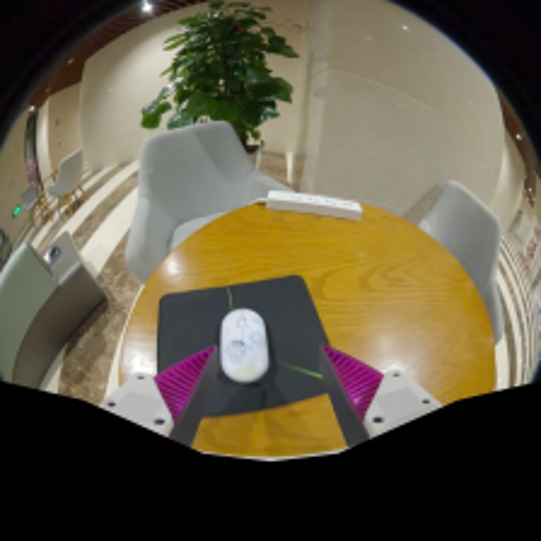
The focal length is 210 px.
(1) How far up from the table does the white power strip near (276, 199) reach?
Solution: 0.029 m
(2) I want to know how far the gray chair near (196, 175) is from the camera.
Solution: 0.893 m
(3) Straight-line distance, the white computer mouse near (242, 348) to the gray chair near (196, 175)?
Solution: 0.908 m
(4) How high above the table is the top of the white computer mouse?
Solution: 0.030 m
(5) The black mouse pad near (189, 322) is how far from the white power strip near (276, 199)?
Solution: 0.341 m
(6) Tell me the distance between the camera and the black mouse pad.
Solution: 0.290 m
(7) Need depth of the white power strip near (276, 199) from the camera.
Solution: 0.485 m
